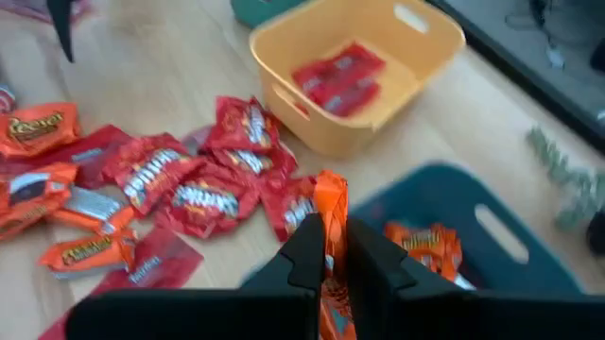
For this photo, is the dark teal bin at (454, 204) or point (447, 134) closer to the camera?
the dark teal bin at (454, 204)

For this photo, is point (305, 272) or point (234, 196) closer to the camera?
point (305, 272)

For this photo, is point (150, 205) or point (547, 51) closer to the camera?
point (150, 205)

